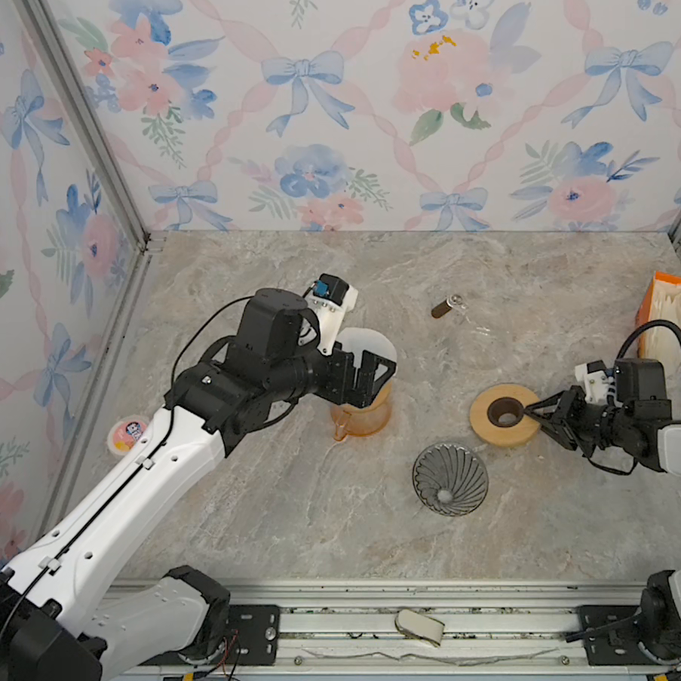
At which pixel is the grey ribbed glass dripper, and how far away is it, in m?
(450, 478), 0.858 m
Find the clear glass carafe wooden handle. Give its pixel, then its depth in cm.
(443, 305), 100.8 cm
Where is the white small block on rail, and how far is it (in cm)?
(416, 624), 74.1 cm
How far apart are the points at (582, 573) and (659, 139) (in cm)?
79.4
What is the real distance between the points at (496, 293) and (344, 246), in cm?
33.8
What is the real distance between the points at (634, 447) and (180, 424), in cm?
54.3
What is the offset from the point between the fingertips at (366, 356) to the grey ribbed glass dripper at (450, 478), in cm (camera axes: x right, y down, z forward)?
12.6, 19.7, 9.5
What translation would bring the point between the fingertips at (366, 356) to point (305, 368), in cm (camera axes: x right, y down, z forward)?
-6.8, 0.0, -12.5
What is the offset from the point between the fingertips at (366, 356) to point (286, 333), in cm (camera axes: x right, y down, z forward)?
-8.0, -4.3, -18.0
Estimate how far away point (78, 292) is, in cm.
103.6
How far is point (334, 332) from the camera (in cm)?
67.0
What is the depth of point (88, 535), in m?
0.431
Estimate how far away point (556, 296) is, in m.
1.138
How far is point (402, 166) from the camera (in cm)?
113.7
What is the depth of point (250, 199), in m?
1.195
